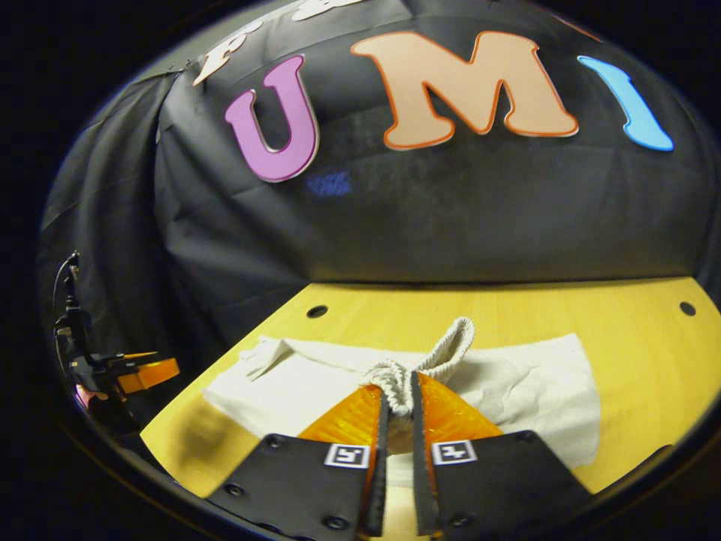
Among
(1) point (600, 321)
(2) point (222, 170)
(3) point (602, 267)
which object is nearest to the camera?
(1) point (600, 321)

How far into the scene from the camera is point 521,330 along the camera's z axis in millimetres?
324

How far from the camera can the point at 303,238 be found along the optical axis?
617 mm

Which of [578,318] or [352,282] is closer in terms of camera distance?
[578,318]

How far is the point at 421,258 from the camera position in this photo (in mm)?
527

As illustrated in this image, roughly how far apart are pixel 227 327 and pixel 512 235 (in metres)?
0.930

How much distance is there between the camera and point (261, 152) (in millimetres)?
487

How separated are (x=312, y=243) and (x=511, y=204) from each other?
18.85 inches

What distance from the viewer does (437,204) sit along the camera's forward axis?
1.445ft

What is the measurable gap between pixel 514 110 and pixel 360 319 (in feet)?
1.867

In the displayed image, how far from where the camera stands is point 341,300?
1.974 ft

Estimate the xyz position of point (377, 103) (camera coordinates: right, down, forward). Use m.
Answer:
(0.016, -0.361, 0.352)

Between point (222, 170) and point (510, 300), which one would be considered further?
point (222, 170)

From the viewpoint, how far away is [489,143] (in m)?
0.331

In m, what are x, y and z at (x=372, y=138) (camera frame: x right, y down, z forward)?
(0.014, -0.290, 0.403)

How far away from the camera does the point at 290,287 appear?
2.335ft

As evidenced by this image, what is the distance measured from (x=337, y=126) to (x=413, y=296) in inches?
17.90

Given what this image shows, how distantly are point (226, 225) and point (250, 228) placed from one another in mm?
89

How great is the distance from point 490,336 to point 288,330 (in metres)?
0.422

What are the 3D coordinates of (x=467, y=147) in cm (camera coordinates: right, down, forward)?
(18.4, -25.8, 35.2)

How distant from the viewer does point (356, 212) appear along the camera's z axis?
0.517 metres

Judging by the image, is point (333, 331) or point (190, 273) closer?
point (333, 331)

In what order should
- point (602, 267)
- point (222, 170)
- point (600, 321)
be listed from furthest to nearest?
point (222, 170)
point (602, 267)
point (600, 321)
